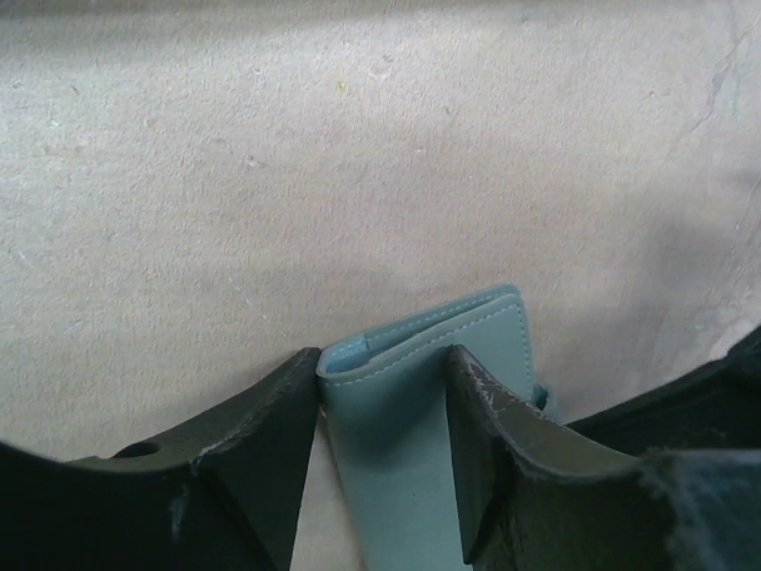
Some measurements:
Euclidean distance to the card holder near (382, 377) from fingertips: 1.2 cm.
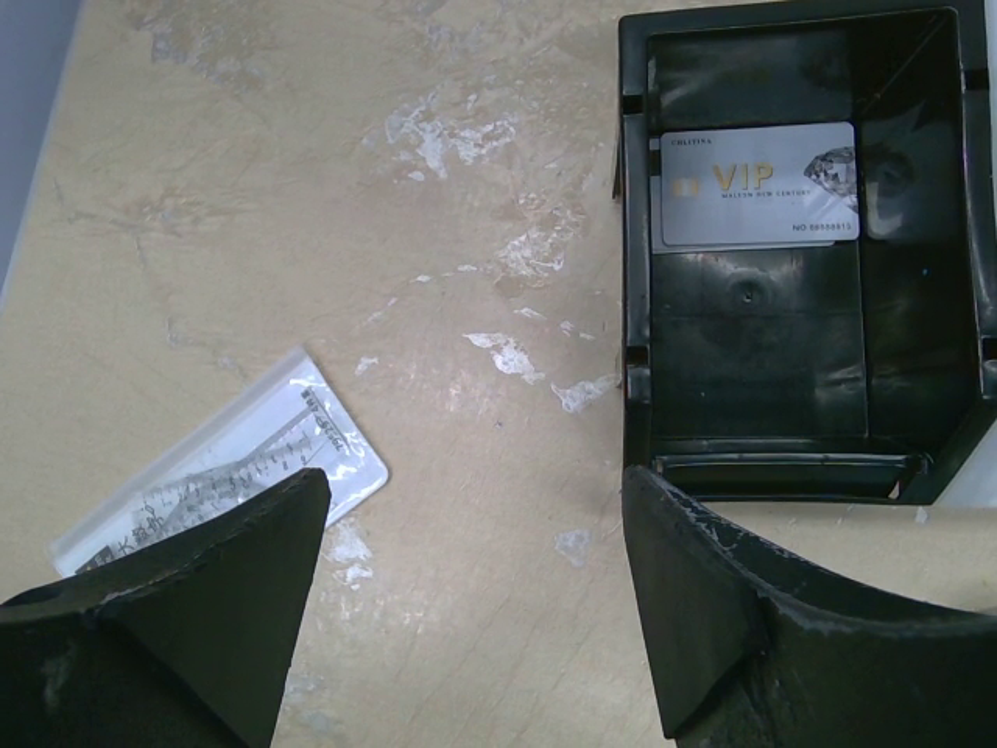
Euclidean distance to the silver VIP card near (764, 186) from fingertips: 21.0 cm.
